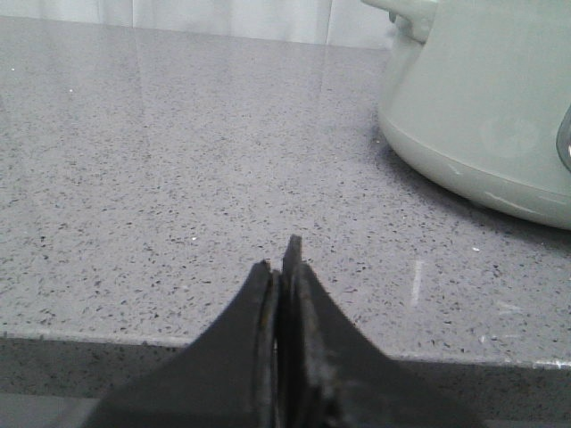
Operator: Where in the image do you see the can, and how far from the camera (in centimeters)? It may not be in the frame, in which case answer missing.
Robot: missing
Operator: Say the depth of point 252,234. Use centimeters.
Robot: Approximately 24.5 centimetres.
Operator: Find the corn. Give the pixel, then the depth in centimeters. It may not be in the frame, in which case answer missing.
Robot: missing
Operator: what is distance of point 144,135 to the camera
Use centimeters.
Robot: Approximately 35.3 centimetres.
